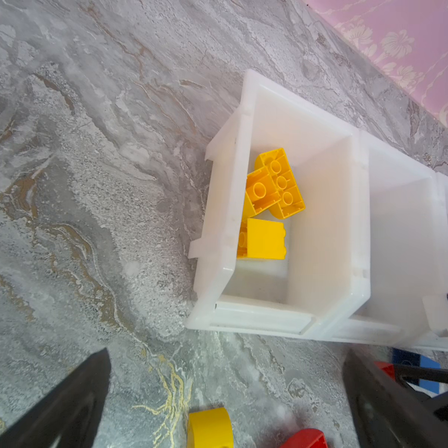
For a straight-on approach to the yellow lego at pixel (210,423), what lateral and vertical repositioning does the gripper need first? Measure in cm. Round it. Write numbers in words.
left: one centimetre; down: thirteen centimetres

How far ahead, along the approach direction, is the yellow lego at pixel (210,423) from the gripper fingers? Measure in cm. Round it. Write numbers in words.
five centimetres

